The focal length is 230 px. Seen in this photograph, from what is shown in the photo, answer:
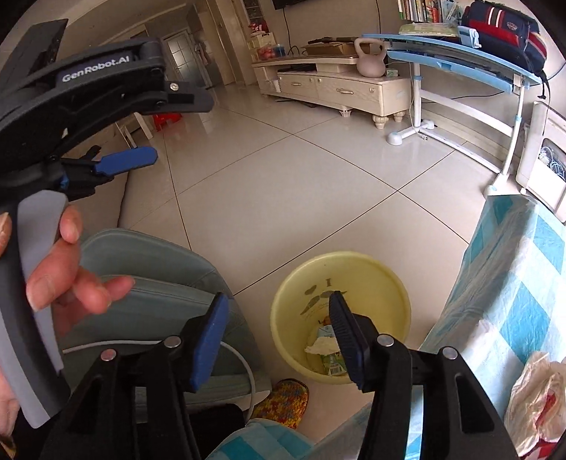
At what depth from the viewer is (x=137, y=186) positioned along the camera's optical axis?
58.25 inches

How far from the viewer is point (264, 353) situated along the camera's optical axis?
524mm

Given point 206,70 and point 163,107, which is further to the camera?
point 206,70

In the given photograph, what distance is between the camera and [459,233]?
2.016 feet

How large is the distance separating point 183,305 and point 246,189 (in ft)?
2.45

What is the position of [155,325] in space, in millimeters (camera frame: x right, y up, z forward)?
(-230, -168, 336)

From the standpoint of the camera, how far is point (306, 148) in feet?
3.85

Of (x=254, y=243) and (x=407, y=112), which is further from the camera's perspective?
(x=407, y=112)

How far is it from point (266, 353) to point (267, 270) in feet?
0.86

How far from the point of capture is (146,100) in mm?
82

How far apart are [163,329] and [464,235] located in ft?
2.97

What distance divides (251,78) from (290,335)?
384.1 cm

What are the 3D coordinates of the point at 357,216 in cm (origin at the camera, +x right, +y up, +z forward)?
(26.2, 4.8, 76.9)

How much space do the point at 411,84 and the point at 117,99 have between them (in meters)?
1.45

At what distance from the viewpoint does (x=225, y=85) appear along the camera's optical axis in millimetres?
3779

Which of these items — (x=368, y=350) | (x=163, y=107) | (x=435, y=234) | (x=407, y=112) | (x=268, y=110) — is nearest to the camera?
(x=368, y=350)

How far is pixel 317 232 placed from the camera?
2.506 ft

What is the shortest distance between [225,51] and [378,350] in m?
4.52

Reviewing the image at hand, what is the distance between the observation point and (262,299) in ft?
2.10

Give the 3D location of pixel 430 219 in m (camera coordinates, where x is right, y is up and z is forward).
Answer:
(0.524, 0.044, 0.685)

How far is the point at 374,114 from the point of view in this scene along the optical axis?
1.13 metres

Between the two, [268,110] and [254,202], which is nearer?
[254,202]

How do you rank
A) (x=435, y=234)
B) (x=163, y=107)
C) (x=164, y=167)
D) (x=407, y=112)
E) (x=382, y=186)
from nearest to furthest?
(x=163, y=107) → (x=435, y=234) → (x=382, y=186) → (x=407, y=112) → (x=164, y=167)
